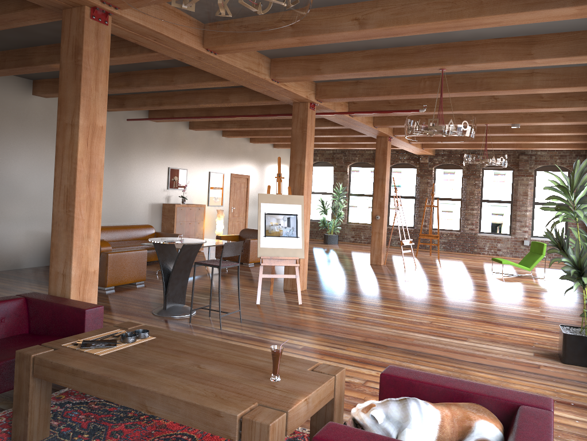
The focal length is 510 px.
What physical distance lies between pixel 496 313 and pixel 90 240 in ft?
18.7

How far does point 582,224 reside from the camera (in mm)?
14457

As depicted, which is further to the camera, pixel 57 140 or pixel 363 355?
pixel 363 355

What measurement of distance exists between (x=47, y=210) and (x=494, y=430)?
9.16m

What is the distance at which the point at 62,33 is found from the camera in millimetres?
4447

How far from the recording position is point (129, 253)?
7932 millimetres

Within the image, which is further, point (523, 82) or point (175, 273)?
point (523, 82)

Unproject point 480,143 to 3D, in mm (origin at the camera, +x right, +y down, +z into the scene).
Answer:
(4714, -1355, 12828)

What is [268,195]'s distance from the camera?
298 inches

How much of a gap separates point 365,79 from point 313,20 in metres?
2.97

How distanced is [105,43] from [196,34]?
1192 millimetres

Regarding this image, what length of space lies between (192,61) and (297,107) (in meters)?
2.64

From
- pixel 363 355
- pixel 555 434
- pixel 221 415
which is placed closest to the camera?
pixel 221 415

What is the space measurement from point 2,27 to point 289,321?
453 centimetres

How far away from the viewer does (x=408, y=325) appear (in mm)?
6404

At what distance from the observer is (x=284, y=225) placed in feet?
24.6

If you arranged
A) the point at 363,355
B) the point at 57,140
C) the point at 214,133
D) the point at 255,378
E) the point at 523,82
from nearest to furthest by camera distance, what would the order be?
the point at 255,378 → the point at 57,140 → the point at 363,355 → the point at 523,82 → the point at 214,133

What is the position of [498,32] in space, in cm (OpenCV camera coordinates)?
(217, -174, 538)

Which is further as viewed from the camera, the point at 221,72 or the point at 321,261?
the point at 321,261

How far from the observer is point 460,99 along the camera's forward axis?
28.1 feet

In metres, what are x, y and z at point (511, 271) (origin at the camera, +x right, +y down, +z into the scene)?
(5.30, 1.80, 12.34)

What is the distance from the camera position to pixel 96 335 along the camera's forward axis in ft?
11.1

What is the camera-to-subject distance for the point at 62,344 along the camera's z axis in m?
3.16
